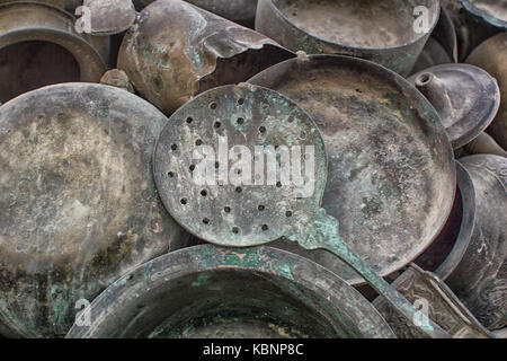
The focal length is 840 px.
distance from camera to the perforated strainer disc at 249,200?
=> Estimated at 42.9 cm.
Quick one: the point at 283,178 or the point at 465,32, which is farther out from the camera?
=> I think the point at 465,32.
Camera-to-point at 349,76 range?
=> 48.0 cm from the camera.
Are the camera and the point at 317,70 more than 30 cm apart? True or false?
=> true
